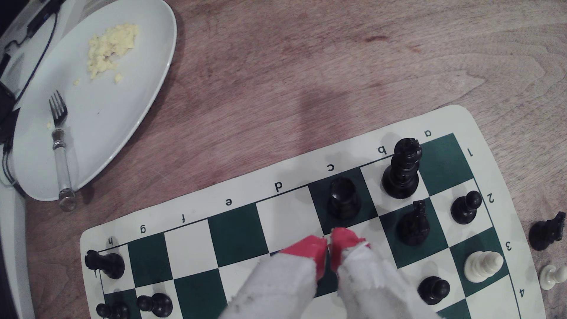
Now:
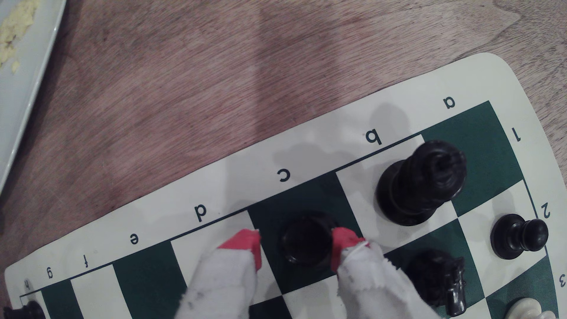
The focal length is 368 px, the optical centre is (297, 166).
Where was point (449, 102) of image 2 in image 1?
[428, 133]
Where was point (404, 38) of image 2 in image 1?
[404, 96]
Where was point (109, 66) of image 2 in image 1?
[214, 95]
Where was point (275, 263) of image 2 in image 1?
[322, 215]
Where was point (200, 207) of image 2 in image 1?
[278, 183]
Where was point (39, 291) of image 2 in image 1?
[125, 245]
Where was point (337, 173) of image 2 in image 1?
[361, 168]
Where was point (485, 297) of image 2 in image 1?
[449, 247]
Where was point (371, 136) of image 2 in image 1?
[381, 149]
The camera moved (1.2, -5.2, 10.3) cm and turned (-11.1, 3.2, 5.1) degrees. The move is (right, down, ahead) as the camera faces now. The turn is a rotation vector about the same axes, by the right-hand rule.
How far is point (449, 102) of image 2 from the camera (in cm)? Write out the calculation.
Match in image 1: (428, 133)
Lens distortion: too large to triangulate
Depth ≈ 13.9 cm
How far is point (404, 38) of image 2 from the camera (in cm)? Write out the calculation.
Match in image 1: (404, 96)
Lens distortion: too large to triangulate
Depth ≈ 14.8 cm
